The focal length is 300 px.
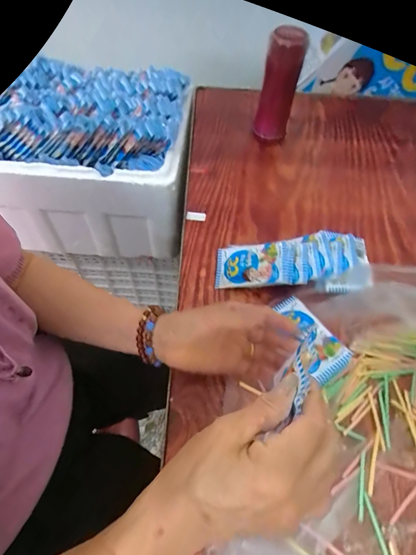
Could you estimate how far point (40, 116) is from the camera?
58.9cm

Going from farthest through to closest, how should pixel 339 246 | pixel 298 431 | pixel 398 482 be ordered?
pixel 339 246, pixel 398 482, pixel 298 431

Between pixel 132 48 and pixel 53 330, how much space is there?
3.416ft

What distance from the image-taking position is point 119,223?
24.13 inches

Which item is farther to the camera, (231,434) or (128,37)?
(128,37)

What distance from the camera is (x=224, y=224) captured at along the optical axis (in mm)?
508

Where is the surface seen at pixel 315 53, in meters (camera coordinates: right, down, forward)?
(0.278, -0.577, 0.772)

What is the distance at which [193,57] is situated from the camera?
0.845 m

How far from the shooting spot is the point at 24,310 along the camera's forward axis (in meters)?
0.305

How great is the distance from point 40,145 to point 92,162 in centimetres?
9.9

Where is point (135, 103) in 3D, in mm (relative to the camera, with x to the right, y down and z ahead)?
(-149, -357, 617)

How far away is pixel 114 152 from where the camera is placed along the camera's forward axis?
587 millimetres

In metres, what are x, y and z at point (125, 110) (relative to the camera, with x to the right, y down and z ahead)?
(-0.170, -0.344, 0.618)

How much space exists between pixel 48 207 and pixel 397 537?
0.700 meters

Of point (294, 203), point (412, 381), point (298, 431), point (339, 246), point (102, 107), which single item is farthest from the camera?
point (102, 107)

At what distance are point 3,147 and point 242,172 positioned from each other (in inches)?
18.48

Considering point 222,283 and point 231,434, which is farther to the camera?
point 222,283

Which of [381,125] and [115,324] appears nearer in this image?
[115,324]

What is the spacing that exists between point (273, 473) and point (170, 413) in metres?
0.201

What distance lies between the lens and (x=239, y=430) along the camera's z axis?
0.633 feet

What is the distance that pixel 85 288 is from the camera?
36.9 cm

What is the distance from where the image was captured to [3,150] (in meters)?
0.587

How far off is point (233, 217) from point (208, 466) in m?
0.406
